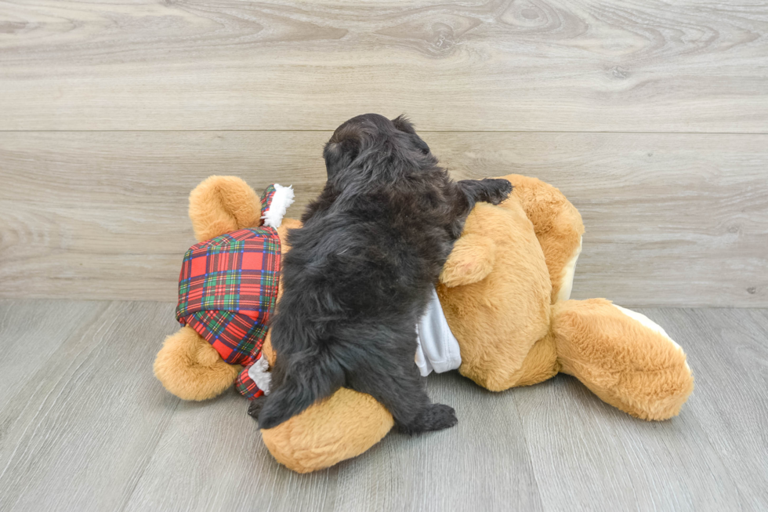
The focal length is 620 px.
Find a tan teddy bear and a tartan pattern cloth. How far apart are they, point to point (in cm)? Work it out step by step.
Tan teddy bear: at (476, 320), depth ≈ 52.5 cm
Tartan pattern cloth: at (233, 293), depth ≈ 55.3 cm
Offset across the image ≈ 21.3 cm
Depth offset = 55.3 - 52.5 = 2.8 cm
Distance = √(offset across the image² + depth offset²) = √(21.3² + 2.8²) = 21.5 cm
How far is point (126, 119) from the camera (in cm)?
64.1
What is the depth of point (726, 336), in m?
0.65
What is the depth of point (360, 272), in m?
0.46
